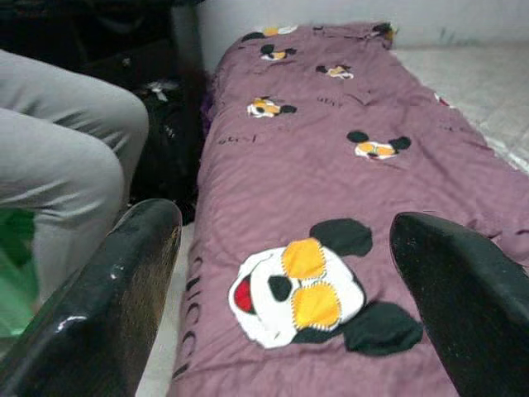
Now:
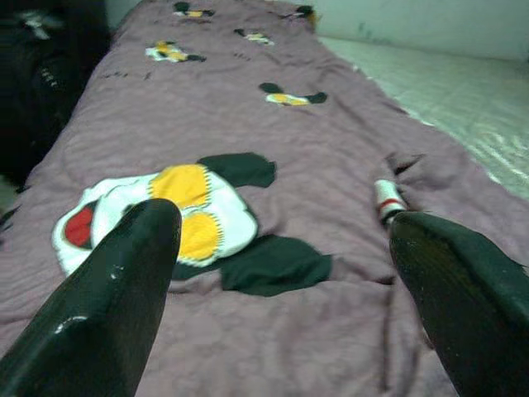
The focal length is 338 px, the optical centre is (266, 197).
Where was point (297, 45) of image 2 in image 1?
[376, 73]
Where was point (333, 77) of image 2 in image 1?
[415, 113]
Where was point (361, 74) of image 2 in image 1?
[443, 104]
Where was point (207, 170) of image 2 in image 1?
[321, 245]
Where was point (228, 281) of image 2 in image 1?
[350, 344]
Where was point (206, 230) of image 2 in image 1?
[327, 299]
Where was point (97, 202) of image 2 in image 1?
[250, 275]
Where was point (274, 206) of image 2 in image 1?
[375, 274]
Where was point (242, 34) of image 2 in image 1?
[323, 70]
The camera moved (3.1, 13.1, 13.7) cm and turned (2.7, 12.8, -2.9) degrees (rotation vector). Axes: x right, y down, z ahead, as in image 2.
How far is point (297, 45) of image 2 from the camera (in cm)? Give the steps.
In image 1: (376, 73)
Lens distortion: small
Without the rotation = (376, 73) rotated by (-2.7, -12.8, 2.9) degrees = (301, 100)
Shift in y = 100 − 45 = 55 px
Pixels from centre = 100 − 197 = -97 px
Depth = (focal length × move down − pixels from centre × move ahead) / shift = (338 × 13.1 − (-97) × 13.7) / 55 = (4427.8 − (-1328.9)) / 55 = 5756.7 / 55 = 104.7 cm
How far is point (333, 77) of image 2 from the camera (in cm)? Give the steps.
In image 1: (415, 113)
Lens distortion: small
Without the rotation = (415, 113) rotated by (-2.7, -12.8, 2.9) degrees = (334, 140)
Shift in y = 140 − 77 = 63 px
Pixels from centre = 140 − 197 = -57 px
Depth = (focal length × move down − pixels from centre × move ahead) / shift = (338 × 13.1 − (-57) × 13.7) / 63 = (4427.8 − (-780.9)) / 63 = 5208.7 / 63 = 82.7 cm
